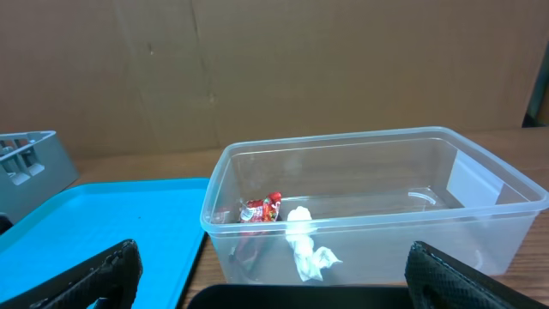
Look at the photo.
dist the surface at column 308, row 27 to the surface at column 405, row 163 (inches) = 12.2
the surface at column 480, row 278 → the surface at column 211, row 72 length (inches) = 22.5
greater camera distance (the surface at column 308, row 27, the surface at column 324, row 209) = surface at column 308, row 27
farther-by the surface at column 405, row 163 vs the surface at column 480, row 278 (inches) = 13.8
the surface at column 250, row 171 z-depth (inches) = 16.4
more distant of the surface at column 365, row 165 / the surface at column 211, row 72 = surface at column 211, row 72
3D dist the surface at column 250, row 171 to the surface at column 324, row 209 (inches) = 4.9
